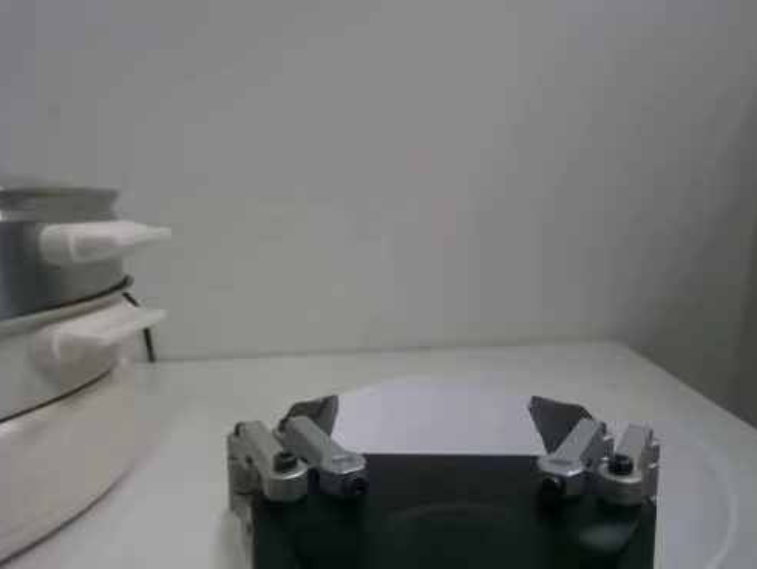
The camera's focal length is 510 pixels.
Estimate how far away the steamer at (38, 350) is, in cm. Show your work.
Physical size ≈ 21.6 cm
Opposite edges: (38, 183), (38, 537)
Size in pixels = 537 - 183 = 354 px
Distance = focal length · physical size / size in pixels = 510 · 21.6 / 354 = 31.1 cm
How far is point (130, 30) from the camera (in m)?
0.59
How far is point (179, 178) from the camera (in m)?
0.63
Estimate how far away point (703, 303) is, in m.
0.71
